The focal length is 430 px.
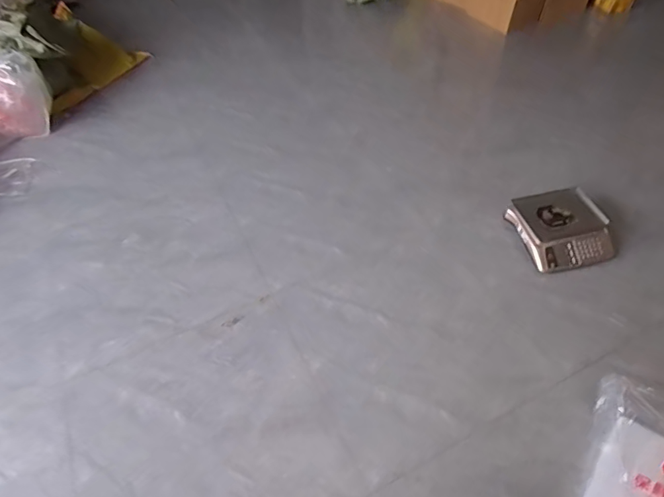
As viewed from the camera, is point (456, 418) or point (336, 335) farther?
point (336, 335)

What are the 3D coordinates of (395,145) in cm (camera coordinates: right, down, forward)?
(30.1, -48.9, 202.3)

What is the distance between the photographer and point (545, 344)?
1513 millimetres

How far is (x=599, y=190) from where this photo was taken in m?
1.959

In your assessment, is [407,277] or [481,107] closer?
[407,277]

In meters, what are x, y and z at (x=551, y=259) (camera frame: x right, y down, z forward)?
(0.857, 0.043, 1.656)

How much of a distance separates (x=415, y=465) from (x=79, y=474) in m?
1.018

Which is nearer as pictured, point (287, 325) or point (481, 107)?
point (287, 325)

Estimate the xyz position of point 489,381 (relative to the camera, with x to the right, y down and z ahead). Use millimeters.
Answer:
(538, 457, 1456)

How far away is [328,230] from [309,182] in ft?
0.968

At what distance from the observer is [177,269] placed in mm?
1725

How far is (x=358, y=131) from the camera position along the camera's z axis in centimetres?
206.1

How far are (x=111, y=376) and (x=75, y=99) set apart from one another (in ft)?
5.485

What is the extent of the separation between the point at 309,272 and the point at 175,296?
1.717 feet

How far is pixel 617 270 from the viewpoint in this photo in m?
1.593

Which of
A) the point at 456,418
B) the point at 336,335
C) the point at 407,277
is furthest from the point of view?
the point at 407,277

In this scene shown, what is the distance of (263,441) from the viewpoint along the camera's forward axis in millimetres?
1335

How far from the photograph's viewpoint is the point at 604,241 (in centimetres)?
163.6

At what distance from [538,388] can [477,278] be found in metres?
0.447

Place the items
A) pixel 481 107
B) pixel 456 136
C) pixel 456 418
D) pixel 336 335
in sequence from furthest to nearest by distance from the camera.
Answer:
pixel 481 107
pixel 456 136
pixel 336 335
pixel 456 418

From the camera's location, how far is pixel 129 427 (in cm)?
136.4

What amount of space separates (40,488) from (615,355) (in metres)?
1.895

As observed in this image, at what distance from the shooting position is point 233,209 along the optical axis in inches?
73.37
